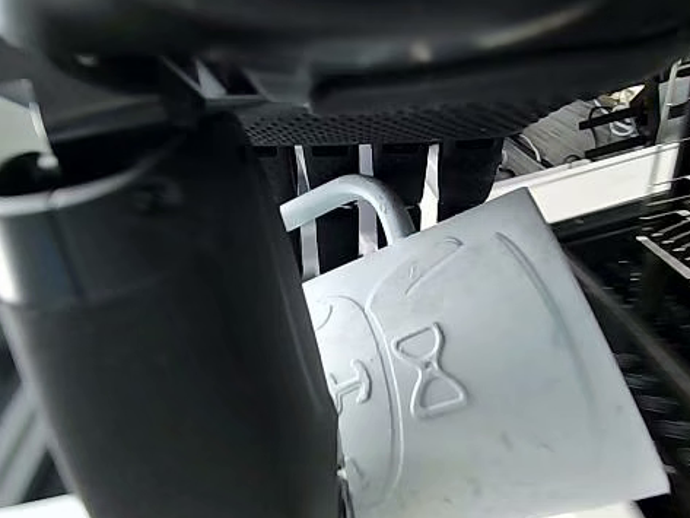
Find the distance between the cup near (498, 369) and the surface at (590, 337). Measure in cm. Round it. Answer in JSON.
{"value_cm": 2}
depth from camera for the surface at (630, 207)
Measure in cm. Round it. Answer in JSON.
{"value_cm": 59}
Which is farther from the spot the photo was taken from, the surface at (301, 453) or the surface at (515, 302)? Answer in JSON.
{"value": "surface at (515, 302)"}
